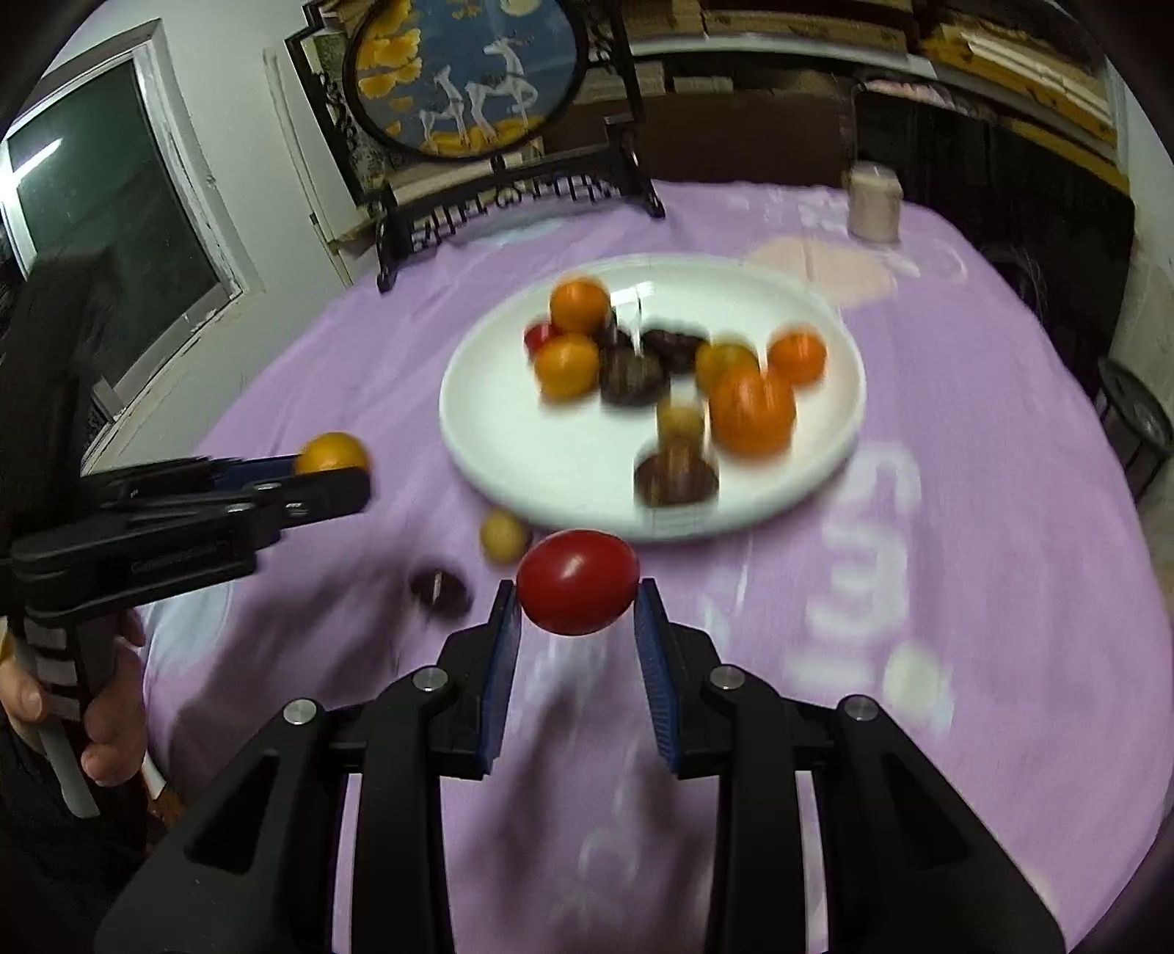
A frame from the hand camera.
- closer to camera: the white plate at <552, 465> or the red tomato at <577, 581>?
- The red tomato is nearer.
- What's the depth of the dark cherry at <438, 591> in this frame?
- The depth is 19.3 centimetres.
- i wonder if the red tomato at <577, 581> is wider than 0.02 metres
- yes
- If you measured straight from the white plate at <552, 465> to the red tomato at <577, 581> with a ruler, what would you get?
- I get 14.0 centimetres.
